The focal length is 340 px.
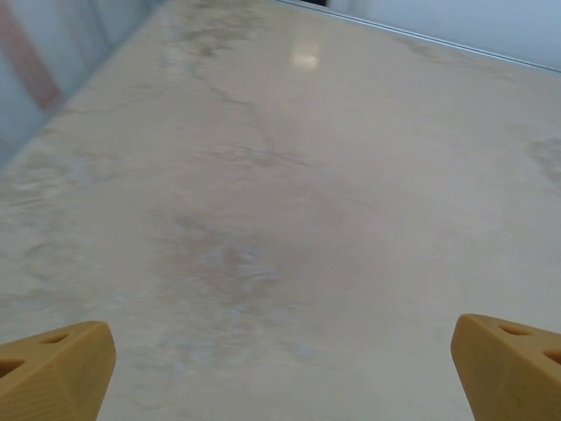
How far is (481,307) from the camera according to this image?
253mm

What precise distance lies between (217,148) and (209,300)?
0.14 metres

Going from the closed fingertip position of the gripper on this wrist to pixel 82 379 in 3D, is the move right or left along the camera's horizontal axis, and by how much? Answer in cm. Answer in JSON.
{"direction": "left", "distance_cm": 4.8}

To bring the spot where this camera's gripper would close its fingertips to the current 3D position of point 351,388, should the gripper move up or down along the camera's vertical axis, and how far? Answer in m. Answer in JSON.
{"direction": "down", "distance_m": 0.082}

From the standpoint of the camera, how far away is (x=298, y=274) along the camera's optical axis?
25.7 centimetres

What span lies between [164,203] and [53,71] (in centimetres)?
21.8

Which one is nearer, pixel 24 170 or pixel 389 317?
pixel 389 317

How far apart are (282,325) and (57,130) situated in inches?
10.54

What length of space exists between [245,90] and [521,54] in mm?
405

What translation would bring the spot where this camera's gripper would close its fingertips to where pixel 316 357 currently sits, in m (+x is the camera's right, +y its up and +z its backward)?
(0.026, -0.065, -0.134)

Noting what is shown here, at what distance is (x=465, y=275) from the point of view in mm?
266

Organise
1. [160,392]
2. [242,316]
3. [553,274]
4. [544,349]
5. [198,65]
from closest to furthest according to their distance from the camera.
1. [544,349]
2. [160,392]
3. [242,316]
4. [553,274]
5. [198,65]

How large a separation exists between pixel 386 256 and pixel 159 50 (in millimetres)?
328

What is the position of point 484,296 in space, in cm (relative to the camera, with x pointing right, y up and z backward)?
(15.8, -6.7, -25.8)

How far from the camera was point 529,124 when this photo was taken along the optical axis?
364 millimetres

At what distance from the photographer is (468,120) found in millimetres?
360

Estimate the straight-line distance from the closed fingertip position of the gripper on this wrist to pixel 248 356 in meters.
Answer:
0.15

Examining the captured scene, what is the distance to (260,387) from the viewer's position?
0.22m

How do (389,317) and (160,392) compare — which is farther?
(389,317)

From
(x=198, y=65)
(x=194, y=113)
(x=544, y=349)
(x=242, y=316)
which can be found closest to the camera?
(x=544, y=349)

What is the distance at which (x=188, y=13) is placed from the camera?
0.43 m

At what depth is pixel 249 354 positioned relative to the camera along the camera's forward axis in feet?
0.74

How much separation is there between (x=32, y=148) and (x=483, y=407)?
35.8cm

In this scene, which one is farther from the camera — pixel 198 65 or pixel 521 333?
pixel 198 65

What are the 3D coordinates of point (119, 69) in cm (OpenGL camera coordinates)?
(-16.8, 14.8, -36.1)

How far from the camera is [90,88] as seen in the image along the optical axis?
0.34 meters

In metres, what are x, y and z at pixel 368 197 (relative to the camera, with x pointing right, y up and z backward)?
(0.080, 0.009, -0.298)
